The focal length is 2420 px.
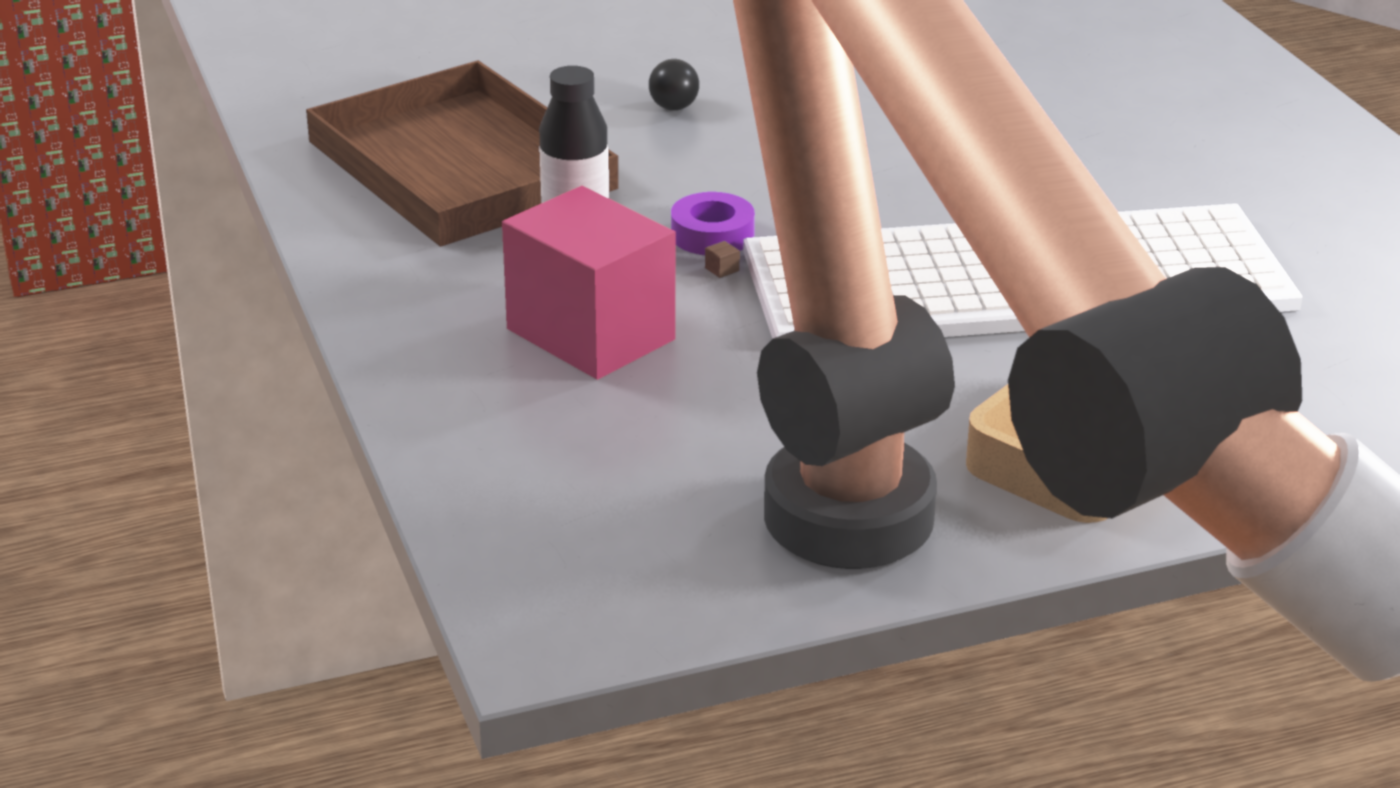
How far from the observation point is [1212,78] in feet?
6.340

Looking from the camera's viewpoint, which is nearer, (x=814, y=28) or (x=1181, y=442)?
(x=1181, y=442)

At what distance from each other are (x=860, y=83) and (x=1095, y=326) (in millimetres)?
1042

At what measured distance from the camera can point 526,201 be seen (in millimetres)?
1725

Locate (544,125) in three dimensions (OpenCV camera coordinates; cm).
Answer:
(-10.6, -18.2, 164.4)

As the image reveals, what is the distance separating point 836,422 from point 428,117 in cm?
64.6

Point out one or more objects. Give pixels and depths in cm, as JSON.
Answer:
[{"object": "ball", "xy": [673, 84], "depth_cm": 185.2}]

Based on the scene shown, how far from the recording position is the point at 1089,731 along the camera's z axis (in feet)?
8.769

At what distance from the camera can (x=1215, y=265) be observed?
1654mm

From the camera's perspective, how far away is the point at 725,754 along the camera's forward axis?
263.7cm

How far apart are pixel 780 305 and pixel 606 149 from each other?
0.550 feet

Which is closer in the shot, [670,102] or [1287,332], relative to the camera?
[1287,332]

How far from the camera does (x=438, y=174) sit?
178.2 cm

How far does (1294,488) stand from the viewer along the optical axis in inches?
36.12

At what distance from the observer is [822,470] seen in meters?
1.379

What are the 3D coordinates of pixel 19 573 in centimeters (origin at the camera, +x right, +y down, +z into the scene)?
(-81.5, 21.5, 290.1)

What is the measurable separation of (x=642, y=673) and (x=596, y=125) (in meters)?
0.471

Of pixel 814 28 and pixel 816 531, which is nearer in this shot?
pixel 814 28
